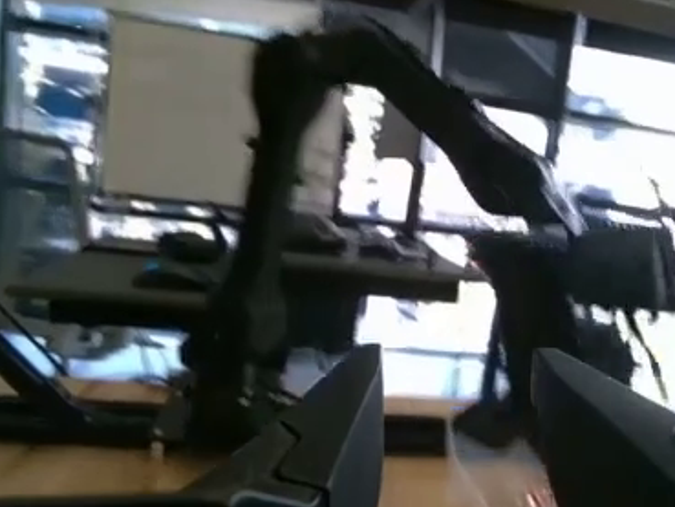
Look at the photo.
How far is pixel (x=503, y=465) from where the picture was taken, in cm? 62.8
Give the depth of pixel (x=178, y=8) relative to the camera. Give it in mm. 3404
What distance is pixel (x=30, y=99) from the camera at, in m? 3.381
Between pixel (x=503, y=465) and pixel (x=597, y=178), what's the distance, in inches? 132.2
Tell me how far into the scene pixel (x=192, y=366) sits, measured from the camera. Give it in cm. 62.9
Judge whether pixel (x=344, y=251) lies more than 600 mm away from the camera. Yes.
